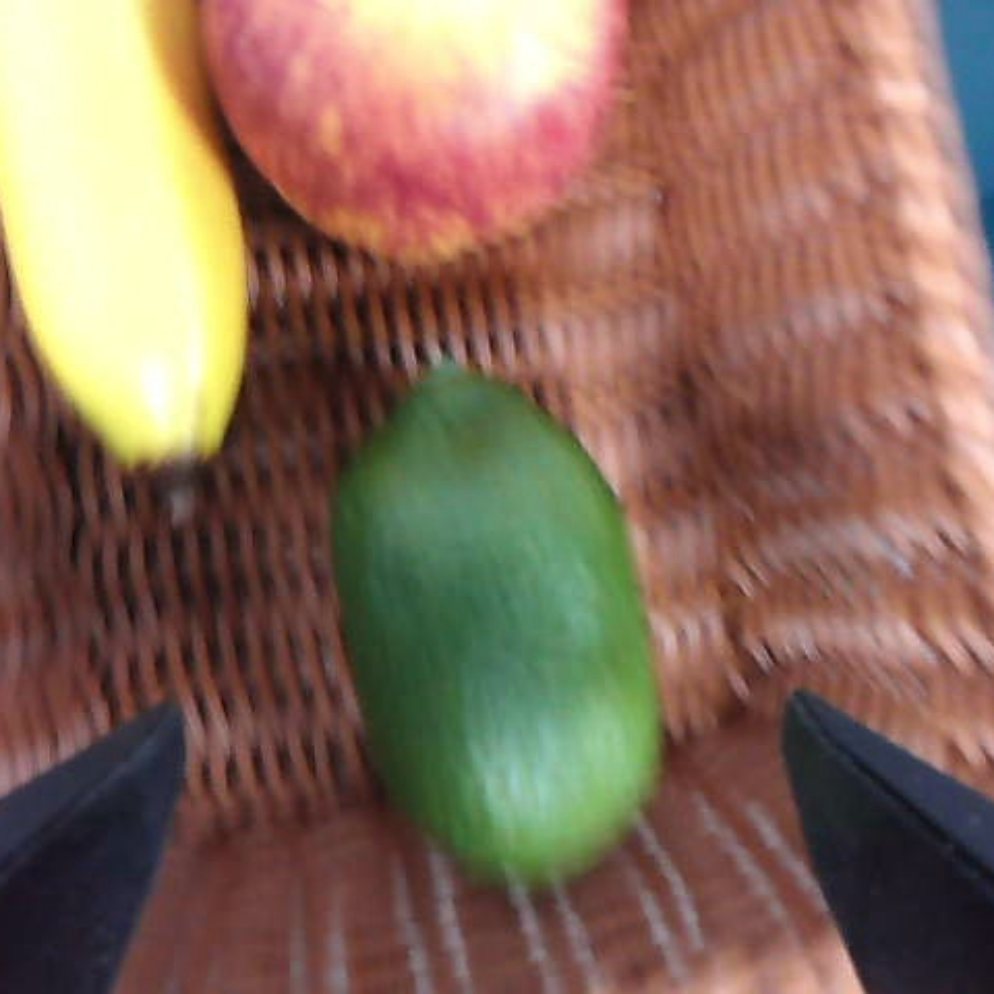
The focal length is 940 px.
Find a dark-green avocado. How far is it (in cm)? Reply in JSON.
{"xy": [493, 624], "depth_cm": 14.3}
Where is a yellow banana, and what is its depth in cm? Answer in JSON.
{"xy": [102, 208], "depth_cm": 15.3}
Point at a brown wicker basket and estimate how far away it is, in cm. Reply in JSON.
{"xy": [804, 415], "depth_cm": 17.8}
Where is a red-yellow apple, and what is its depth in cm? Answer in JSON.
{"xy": [413, 106], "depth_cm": 14.0}
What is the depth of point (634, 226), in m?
0.206
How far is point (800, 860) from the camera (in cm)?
15.9
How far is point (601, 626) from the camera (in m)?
0.146
